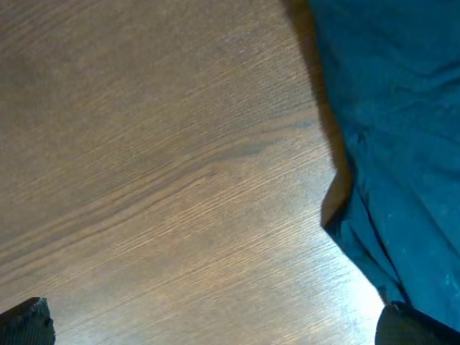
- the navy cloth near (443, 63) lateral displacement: right 171 millimeters
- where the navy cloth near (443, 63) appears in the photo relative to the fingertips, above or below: above
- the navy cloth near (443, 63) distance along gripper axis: 209 millimeters
